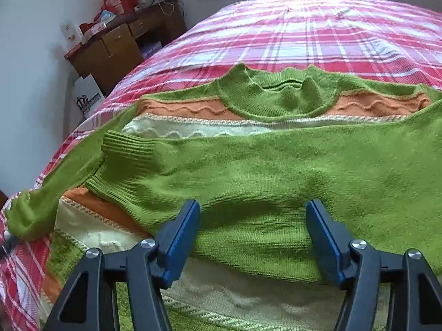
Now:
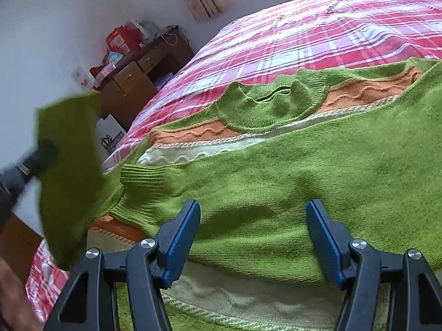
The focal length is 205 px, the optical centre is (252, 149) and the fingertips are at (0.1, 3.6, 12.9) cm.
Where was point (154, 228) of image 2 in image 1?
[138, 209]
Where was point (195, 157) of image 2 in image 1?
[189, 135]
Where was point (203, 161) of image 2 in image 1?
[201, 141]
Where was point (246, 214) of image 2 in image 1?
[250, 208]
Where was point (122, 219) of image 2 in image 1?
[100, 193]
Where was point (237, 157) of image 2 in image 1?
[241, 144]
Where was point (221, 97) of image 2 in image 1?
[224, 76]
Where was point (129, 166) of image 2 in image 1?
[113, 133]
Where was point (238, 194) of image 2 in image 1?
[243, 184]
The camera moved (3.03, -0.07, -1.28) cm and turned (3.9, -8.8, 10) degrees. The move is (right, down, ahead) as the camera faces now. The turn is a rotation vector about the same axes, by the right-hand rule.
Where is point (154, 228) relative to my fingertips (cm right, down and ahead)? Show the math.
Match in image 1: (138, 209)
Lens distortion: large, but it has little effect on this depth
With the camera's turn undone = (138, 209) rotated by (-3.9, 8.8, -10) degrees = (186, 236)
Parallax in x = 186 − 154 = 32 px
Pixels from centre = 186 − 252 = -66 px
Depth = (focal length × move right − pixels from centre × move ahead) / parallax = (205 × 3.03 − (-66) × (-1.28)) / 32 = (621.15 − 84.48) / 32 = 536.67 / 32 = 16.8 cm
Right of the camera ≈ -9.3 cm
Down from the camera ≈ 7.5 cm
From the fingertips = (right, down, depth) − fingertips = (-9.3, 7.5, 16.8) − (0.1, 3.6, 12.9) = (-9.4, 3.9, 3.9) cm
Between the fingers? no
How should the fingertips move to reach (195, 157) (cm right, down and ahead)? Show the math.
Match in image 1: (189, 135)
Lens distortion: small
With the camera's turn undone = (189, 135) rotated by (-3.9, 8.8, -10) degrees = (222, 157)
Parallax in x = 222 − 195 = 27 px
Pixels from centre = 222 − 252 = -30 px
Depth = (focal length × move right − pixels from centre × move ahead) / parallax = (205 × 3.03 − (-30) × (-1.28)) / 27 = (621.15 − 38.4) / 27 = 582.75 / 27 = 21.6 cm
Right of the camera ≈ -6.2 cm
Down from the camera ≈ 0.9 cm
From the fingertips = (right, down, depth) − fingertips = (-6.2, 0.9, 21.6) − (0.1, 3.6, 12.9) = (-6.3, -2.7, 8.7) cm
Between the fingers? no
